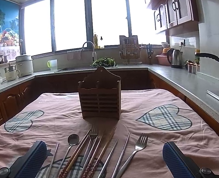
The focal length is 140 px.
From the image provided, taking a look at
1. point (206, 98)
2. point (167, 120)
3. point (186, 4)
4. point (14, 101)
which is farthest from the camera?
point (14, 101)

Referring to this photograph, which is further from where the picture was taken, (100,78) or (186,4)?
(186,4)

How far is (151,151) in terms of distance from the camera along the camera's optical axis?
29.7 centimetres

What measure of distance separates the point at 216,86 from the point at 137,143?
2.266ft

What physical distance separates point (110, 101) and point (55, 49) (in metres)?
2.159

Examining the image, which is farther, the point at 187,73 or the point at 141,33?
the point at 141,33

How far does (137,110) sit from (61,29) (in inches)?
87.10

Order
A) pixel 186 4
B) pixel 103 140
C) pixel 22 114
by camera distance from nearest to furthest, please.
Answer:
pixel 103 140
pixel 22 114
pixel 186 4

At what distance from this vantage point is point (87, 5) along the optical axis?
203.5 centimetres

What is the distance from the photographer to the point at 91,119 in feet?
1.621

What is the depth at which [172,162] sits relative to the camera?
87 mm

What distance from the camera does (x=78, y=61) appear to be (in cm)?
206.9

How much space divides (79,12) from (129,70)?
1457 mm

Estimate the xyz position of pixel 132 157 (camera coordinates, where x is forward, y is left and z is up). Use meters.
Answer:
(0.286, -0.054, -0.154)

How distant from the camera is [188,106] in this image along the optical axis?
20.86 inches

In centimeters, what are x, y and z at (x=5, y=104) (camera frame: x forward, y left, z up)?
(106.9, 101.0, -12.3)

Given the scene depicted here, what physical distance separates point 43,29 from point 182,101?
2502 millimetres

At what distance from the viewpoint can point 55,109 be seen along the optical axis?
0.595 m

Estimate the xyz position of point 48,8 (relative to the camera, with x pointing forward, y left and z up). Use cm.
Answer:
(206.3, 108.9, 151.4)

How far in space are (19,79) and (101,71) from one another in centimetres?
140.7

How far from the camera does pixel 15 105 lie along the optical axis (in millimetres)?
1217

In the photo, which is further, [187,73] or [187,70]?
[187,70]

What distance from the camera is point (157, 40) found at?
211.1cm
